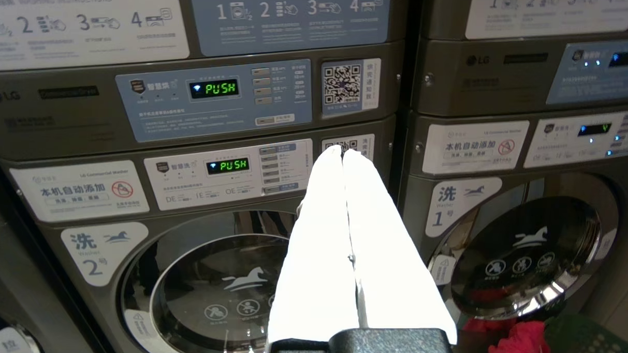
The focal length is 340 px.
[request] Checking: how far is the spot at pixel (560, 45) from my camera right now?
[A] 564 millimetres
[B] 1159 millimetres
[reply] A
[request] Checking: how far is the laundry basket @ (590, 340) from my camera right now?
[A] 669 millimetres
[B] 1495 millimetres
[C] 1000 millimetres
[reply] C
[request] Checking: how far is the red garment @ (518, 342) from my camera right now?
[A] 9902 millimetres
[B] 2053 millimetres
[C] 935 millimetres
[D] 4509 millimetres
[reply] C
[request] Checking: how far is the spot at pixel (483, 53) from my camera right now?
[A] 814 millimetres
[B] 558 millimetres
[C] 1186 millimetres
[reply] B
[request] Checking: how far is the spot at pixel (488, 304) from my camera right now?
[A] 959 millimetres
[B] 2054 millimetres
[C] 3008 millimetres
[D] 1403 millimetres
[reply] A
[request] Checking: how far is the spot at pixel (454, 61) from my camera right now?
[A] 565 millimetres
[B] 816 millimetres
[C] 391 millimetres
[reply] A
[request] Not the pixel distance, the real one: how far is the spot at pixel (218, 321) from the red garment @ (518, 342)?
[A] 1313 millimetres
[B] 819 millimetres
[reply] B
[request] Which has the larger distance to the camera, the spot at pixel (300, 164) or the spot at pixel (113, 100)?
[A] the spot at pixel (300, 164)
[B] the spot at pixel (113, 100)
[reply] A
